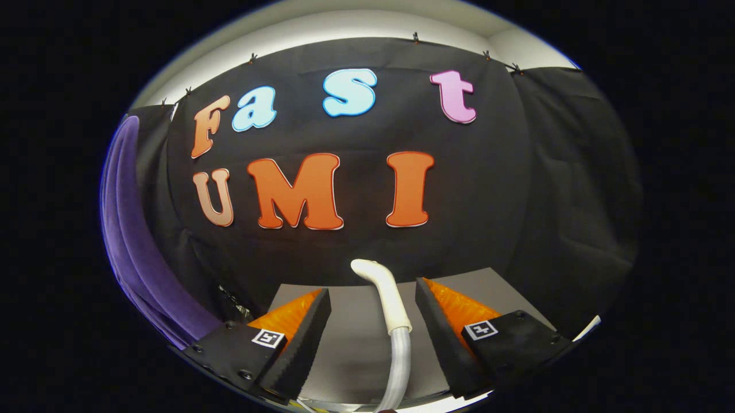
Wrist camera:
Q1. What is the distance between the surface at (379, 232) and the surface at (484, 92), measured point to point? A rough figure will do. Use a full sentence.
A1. The Euclidean distance from the surface at (379, 232) to the surface at (484, 92) measures 0.86 metres.

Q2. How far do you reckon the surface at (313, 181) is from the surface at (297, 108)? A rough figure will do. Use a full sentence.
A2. The actual distance between the surface at (313, 181) and the surface at (297, 108) is close to 0.33 metres.

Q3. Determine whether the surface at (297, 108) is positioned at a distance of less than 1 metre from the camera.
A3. Yep.

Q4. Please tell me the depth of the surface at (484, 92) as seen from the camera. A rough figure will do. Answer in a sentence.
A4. The distance between the camera and the surface at (484, 92) comes out to 0.54 metres.

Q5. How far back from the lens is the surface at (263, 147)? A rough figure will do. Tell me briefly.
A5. The depth of the surface at (263, 147) is 0.58 metres.

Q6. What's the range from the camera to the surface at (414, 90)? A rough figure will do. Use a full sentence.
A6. The surface at (414, 90) appears at a camera distance of 0.55 metres.

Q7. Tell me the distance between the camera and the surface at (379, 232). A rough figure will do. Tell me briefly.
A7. The surface at (379, 232) is at a depth of 0.73 metres.

